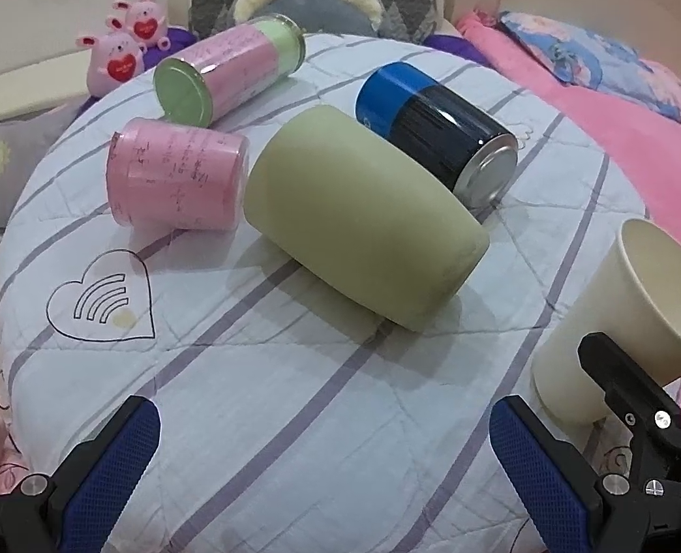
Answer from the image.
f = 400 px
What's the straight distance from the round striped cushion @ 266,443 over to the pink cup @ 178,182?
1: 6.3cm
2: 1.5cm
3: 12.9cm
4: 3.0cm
3
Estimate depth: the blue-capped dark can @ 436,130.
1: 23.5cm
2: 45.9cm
1
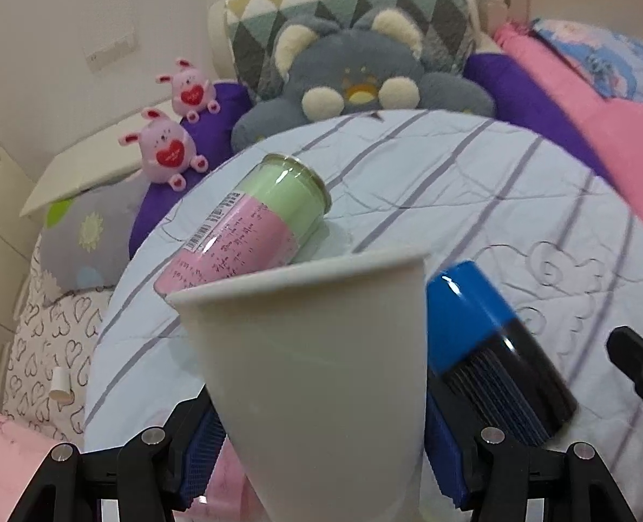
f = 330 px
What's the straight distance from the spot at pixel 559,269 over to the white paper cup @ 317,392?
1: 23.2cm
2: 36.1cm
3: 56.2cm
1
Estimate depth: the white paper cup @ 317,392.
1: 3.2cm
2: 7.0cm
2
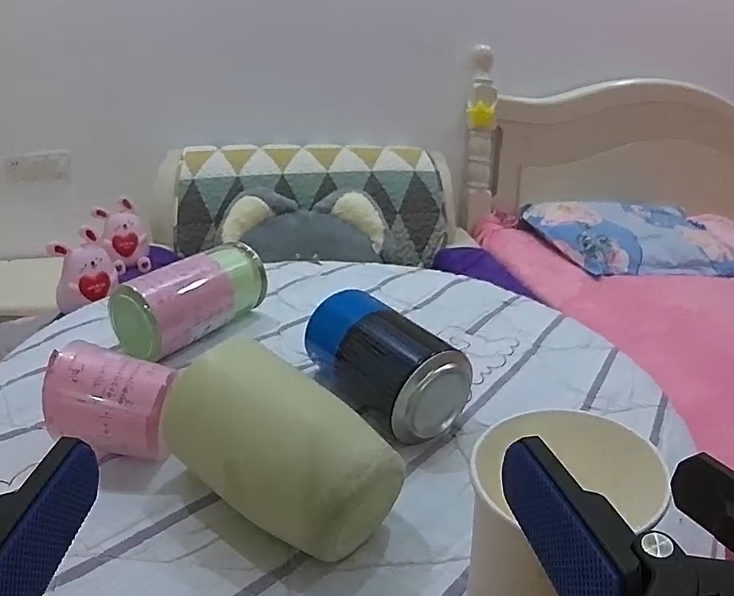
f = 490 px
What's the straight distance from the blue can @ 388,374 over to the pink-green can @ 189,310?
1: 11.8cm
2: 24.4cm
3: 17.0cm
3
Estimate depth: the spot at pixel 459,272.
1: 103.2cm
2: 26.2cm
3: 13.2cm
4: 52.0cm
1
